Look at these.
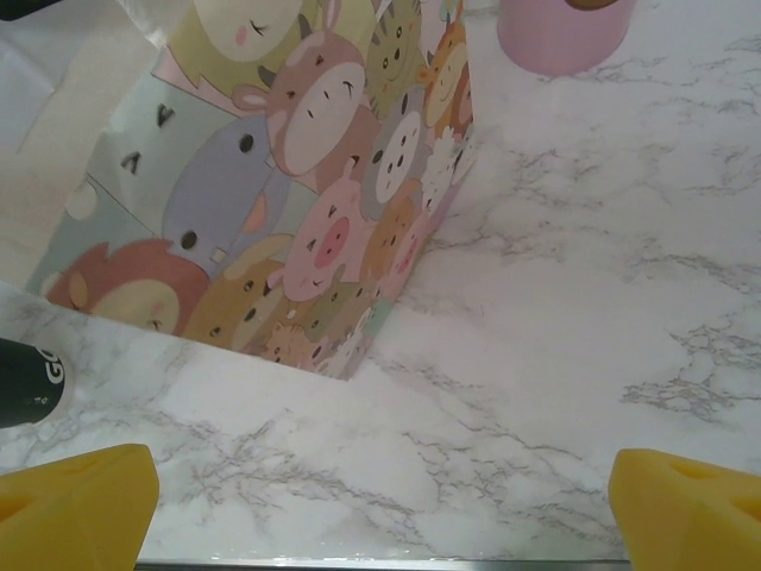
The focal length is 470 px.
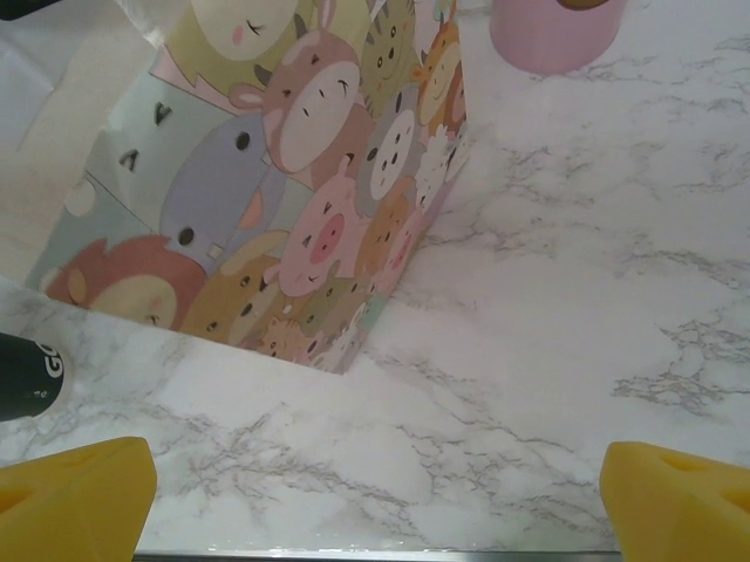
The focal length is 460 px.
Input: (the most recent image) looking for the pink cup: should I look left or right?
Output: right
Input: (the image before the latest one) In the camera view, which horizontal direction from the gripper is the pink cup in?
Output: right
